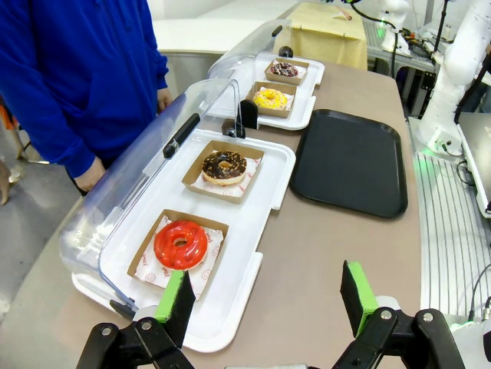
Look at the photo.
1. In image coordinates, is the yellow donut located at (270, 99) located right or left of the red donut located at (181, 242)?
right
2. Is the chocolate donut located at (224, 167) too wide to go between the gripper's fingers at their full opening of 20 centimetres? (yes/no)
no
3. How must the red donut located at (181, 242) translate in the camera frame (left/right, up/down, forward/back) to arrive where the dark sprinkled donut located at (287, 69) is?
right: 25.1 centimetres; up: 49.6 centimetres; forward: 42.4 centimetres
